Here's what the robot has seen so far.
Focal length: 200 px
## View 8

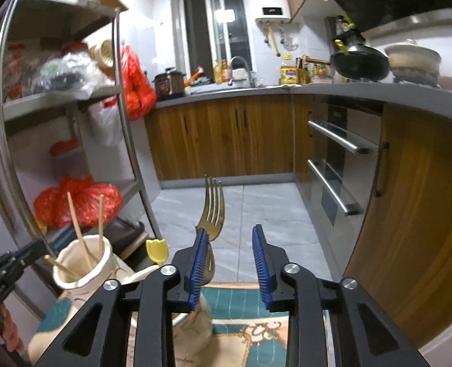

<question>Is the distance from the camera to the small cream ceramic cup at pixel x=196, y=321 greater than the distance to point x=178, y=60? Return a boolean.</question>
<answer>false</answer>
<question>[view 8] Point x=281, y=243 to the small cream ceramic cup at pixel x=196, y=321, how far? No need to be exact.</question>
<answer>approx. 942 millimeters</answer>
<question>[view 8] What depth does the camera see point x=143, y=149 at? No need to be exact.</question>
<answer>approx. 1502 millimeters</answer>
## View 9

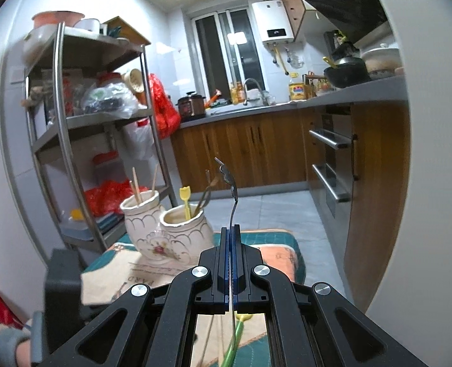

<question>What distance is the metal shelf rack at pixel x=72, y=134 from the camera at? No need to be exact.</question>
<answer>approx. 749 millimeters</answer>
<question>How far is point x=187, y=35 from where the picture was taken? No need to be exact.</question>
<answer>approx. 1771 millimeters</answer>
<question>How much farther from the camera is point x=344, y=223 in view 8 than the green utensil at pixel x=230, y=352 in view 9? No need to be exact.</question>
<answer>465 millimeters</answer>
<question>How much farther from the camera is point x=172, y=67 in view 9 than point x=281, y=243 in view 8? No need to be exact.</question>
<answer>869 millimeters</answer>
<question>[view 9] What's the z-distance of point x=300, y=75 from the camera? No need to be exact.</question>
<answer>approx. 1653 millimeters</answer>
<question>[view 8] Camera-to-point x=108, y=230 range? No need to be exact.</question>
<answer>approx. 852 millimeters</answer>
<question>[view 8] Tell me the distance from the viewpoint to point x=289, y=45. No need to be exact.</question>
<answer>approx. 1502 millimeters</answer>
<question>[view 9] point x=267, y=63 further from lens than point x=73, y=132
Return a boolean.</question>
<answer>true</answer>
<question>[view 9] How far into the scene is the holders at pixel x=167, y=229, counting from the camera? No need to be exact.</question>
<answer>approx. 308 millimeters</answer>
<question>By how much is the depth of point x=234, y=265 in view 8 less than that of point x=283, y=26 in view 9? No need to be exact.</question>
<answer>570 millimeters</answer>
